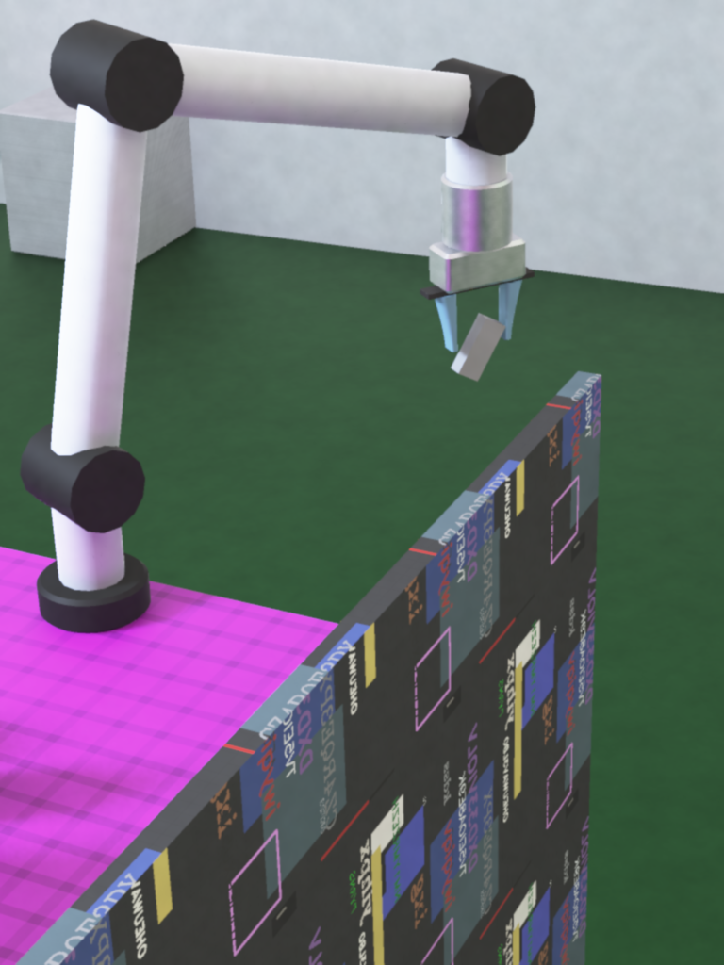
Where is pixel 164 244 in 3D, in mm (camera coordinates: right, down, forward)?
(-455, -549, 4626)

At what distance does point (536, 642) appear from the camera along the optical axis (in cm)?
159.1

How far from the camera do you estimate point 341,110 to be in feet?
5.991

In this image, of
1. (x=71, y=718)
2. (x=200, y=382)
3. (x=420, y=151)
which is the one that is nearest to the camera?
(x=71, y=718)

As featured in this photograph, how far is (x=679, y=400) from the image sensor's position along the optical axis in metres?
3.794

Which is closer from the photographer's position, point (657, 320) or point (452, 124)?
point (452, 124)

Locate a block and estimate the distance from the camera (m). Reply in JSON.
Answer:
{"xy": [478, 347], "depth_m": 2.078}

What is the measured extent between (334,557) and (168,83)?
1.673 m

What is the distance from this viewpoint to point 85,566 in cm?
182.2

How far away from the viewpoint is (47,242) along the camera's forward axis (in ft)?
14.994

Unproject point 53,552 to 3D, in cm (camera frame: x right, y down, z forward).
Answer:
(-51.2, 11.6, 332.5)

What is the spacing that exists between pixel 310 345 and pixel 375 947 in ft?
9.076

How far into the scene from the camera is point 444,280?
6.617 ft

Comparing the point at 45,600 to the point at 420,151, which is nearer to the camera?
the point at 45,600

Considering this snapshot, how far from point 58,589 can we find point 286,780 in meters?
0.680

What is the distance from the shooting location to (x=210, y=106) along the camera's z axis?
1735 millimetres

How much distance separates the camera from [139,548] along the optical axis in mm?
3328

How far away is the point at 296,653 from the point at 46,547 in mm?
1617
